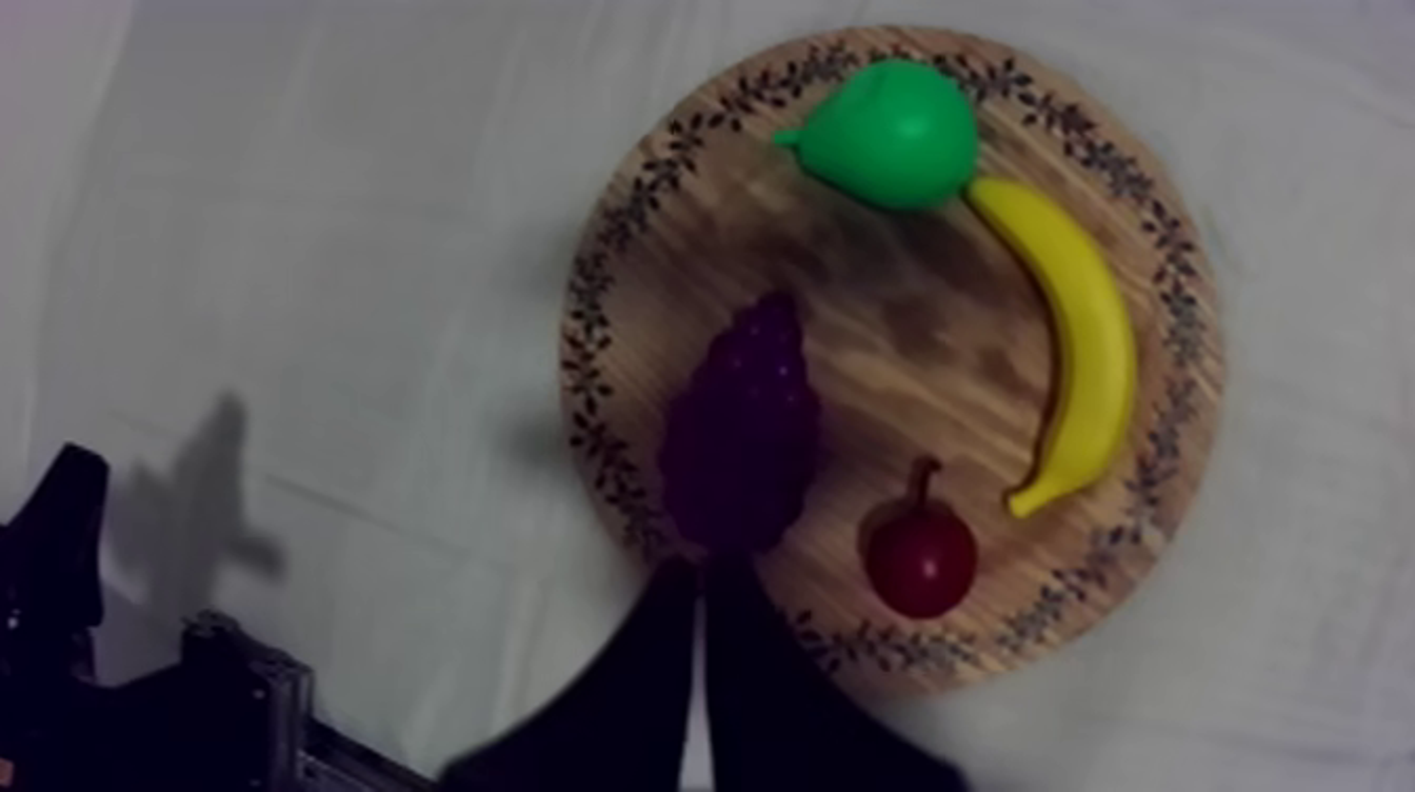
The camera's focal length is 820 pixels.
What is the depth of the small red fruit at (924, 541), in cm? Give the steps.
Actual size ≈ 4.4 cm
Endpoints: (866, 571), (964, 522)
Size in the image = √((964 - 866)² + (571 - 522)²) = 110 px
Depth = focal length × actual size / size in the image = 820 × 4.4 / 110 = 32.8 cm
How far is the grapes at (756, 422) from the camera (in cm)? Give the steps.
Actual size ≈ 6.1 cm
Endpoints: (666, 422), (818, 422)
Size in the image = 818 - 666 = 152 px
Depth = focal length × actual size / size in the image = 820 × 6.1 / 152 = 32.9 cm
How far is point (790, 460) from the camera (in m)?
0.322
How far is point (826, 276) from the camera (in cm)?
35.3
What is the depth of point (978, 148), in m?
0.309
